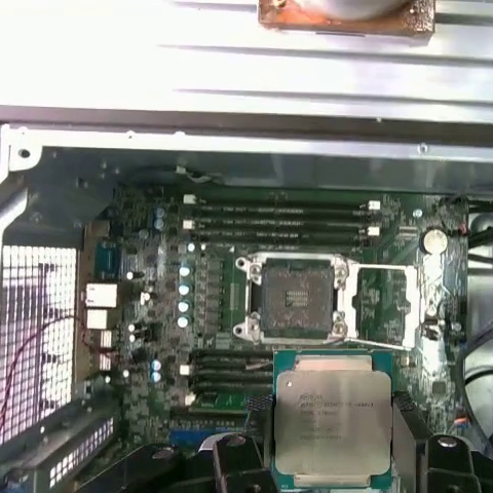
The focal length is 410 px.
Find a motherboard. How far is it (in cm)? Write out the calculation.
Position in the image: (235, 274)
Edges: (121, 316), (463, 316)
Apparent size = 463 - 121 = 342 px
Actual size ≈ 28.4 cm
Distance = focal length × actual size / apparent size = 410 × 28.4 / 342 = 34.0 cm
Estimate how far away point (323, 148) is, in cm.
19.3
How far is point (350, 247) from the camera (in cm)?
34.0
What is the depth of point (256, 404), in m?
0.145
